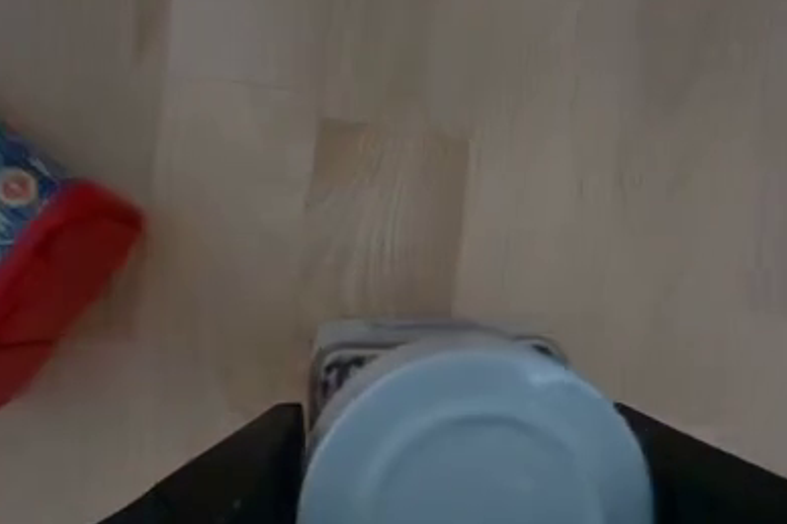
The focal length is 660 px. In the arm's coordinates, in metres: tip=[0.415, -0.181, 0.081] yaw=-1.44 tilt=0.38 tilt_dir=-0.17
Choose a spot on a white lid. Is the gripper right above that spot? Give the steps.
White lid: at (472, 502)
Going straight down, the gripper lands at: (451, 429)
Gap right in the picture ≈ -0.004 m
Gap up in the picture ≈ -0.003 m
Picture right, in the arm's axes = (cos(yaw), sin(yaw)) = (cos(-1.44), sin(-1.44)) = (0.130, -0.991)
Picture up, in the arm's axes = (-sin(yaw), cos(yaw)) = (0.991, 0.130)
Move = gap right × picture right + gap up × picture up = -0.004 × (0.130, -0.991) + (-0.003) × (0.991, 0.130) = (-0.003, 0.004) m
Target = tip + move = (0.415, -0.181) + (-0.003, 0.004) = (0.412, -0.177) m
Distance to move = √((-0.003)² + 0.004²) = 0.005 m
Lined up (within 0.02 m)? 0.005 < 0.02, so yes
